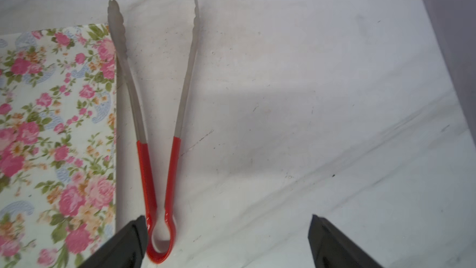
Q: In this wrist-cam shot, is the floral tray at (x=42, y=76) on the left or the right side of the fingers? Tell me briefly.
A: From what I can see, left.
Q: What distance along the pointing axis separates the jaws from the floral tray? Use cm. Tell me briefly.
A: It's 18 cm.
Q: Up or down from the gripper's aim in the wrist cam: how far to the floral tray? Use cm. Tell me briefly.
A: 3 cm up in the wrist view.
